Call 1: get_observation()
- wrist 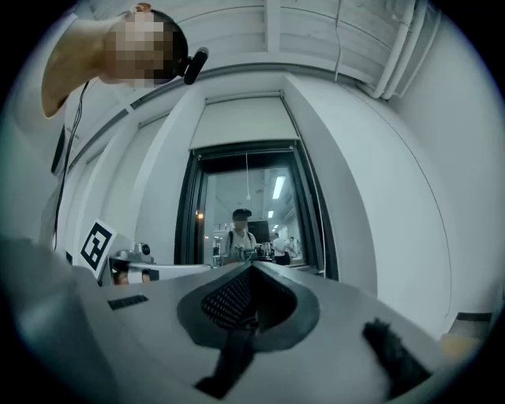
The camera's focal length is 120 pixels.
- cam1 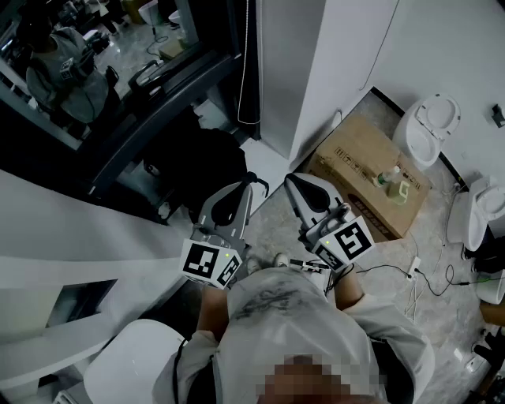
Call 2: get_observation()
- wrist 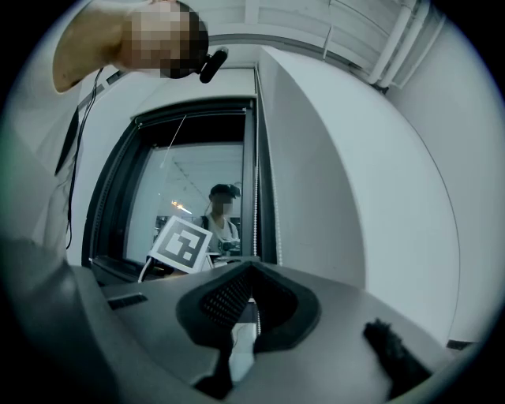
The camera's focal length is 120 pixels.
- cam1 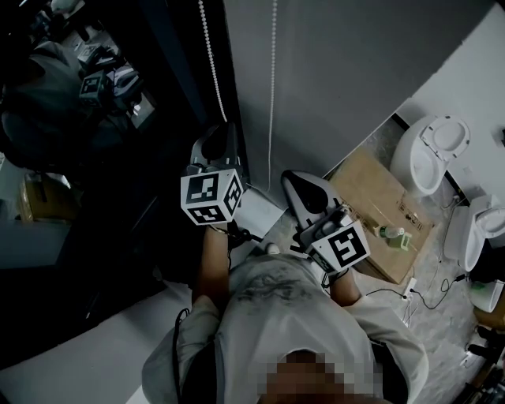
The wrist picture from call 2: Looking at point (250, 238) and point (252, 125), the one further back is point (252, 125).
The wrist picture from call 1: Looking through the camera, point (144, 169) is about 15 in away.
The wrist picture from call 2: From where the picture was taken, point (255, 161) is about 15 in away.
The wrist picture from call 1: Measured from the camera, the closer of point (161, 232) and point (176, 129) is point (161, 232).
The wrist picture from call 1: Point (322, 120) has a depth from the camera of 18 in.
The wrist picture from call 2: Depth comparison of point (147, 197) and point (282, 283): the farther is point (147, 197).
